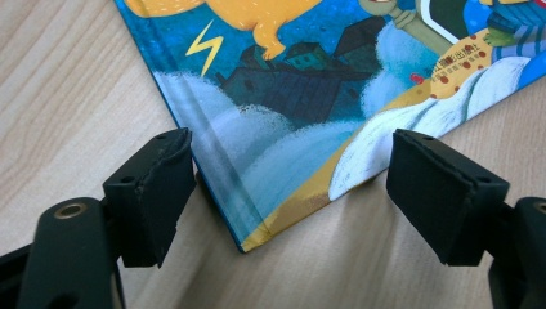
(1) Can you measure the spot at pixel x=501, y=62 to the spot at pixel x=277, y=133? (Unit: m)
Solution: Close to 0.104 meters.
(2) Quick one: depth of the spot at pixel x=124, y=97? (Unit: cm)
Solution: 11.4 centimeters, roughly.
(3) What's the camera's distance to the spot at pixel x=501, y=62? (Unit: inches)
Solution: It's 4.7 inches away.
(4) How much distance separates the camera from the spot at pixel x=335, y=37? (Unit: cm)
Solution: Close to 12.0 centimeters.
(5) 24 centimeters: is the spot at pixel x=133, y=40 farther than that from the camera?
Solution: No.
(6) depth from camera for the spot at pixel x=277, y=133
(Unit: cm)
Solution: 10.2 centimeters or so.
